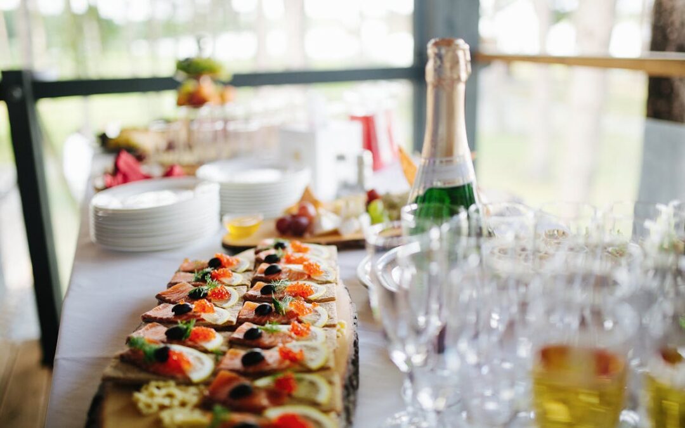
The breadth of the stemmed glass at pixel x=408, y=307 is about 5.5 centimetres.
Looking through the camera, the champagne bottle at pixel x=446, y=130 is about 99.1 centimetres away.
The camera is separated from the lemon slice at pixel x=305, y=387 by 79.0 centimetres.
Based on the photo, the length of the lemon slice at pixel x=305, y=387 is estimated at 6.9 centimetres.
